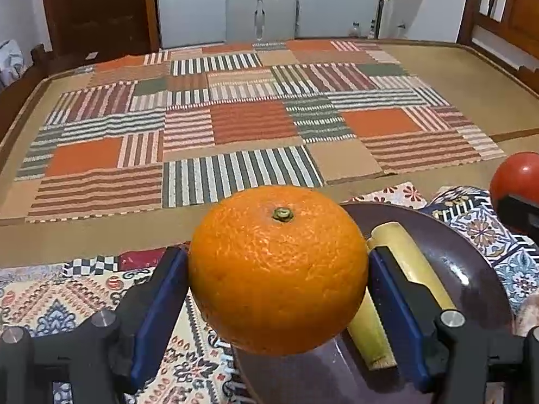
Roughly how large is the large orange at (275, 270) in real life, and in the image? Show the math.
Physical size ≈ 5.9 cm
Endpoints: (188, 270), (367, 270)
Size in the image = 367 − 188 = 179 px
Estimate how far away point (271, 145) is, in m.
0.691
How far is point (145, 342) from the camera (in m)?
0.069
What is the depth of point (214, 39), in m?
1.927
